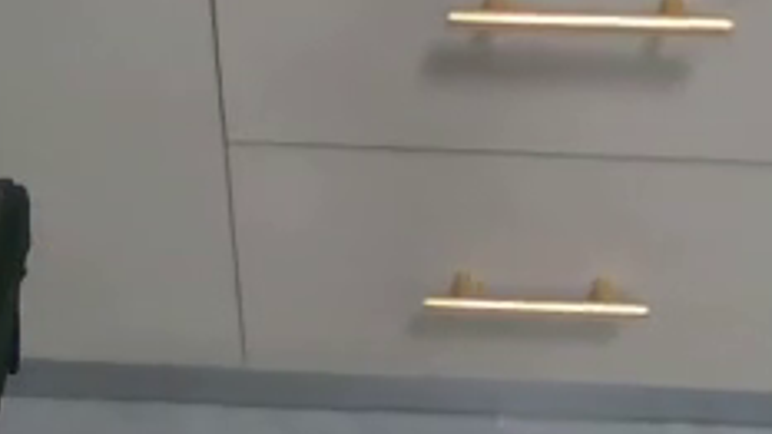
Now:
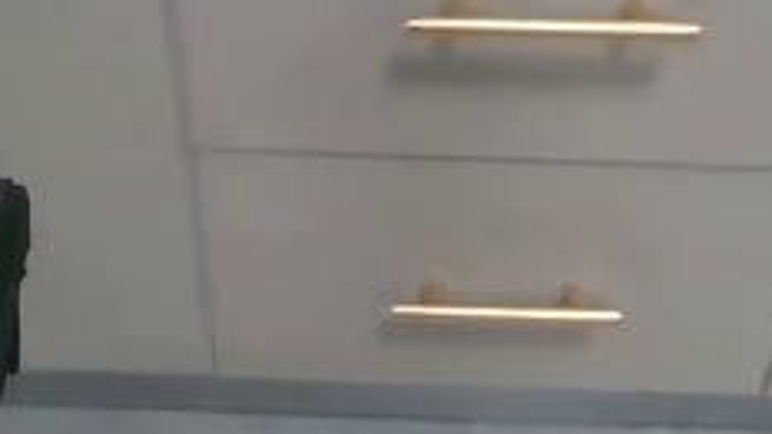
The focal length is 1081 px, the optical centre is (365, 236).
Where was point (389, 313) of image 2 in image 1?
[420, 305]
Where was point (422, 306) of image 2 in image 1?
[453, 299]
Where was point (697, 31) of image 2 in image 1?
[729, 27]
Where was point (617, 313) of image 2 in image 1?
[644, 307]
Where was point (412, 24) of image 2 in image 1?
[452, 17]
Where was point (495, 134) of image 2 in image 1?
[527, 128]
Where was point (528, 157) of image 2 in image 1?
[559, 152]
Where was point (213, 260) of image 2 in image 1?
[243, 252]
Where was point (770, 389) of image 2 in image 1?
out of view
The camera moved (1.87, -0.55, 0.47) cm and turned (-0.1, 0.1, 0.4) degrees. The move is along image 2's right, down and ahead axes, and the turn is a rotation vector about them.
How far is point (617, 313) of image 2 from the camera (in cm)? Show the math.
In image 1: (644, 307)
Lens distortion: small
With the camera's turn undone = (644, 307) rotated by (0.1, -0.1, -0.4) degrees = (642, 303)
Shift in x = 642 − 617 = 25 px
Pixels from centre = 642 − 365 = 277 px
Depth = (focal length × move right − pixels from centre × move ahead) ÷ shift = (1081 × 1.87 − 277 × 0.47) ÷ 25 = (2021.47 − 130.19) ÷ 25 = 1891.28 ÷ 25 = 75.7 cm
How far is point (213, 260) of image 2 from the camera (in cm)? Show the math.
In image 1: (243, 252)
Lens distortion: small
With the camera's turn undone = (243, 252) rotated by (0.1, -0.1, -0.4) degrees = (241, 251)
Shift in x = 241 − 213 = 28 px
Pixels from centre = 241 − 365 = -124 px
Depth = (focal length × move right − pixels from centre × move ahead) ÷ shift = (1081 × 1.87 − (-124) × 0.47) ÷ 28 = (2021.47 − (-58.28)) ÷ 28 = 2079.75 ÷ 28 = 74.3 cm
